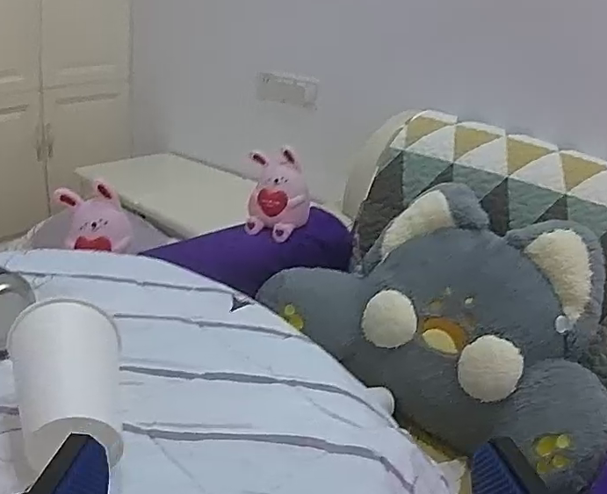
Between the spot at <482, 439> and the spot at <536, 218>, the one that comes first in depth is the spot at <482, 439>.
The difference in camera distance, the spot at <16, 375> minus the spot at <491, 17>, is -0.74 m.
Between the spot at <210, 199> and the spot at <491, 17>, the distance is 0.89 m.
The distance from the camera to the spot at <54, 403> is 0.24 m.
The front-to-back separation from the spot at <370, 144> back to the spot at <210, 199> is 0.41 m.
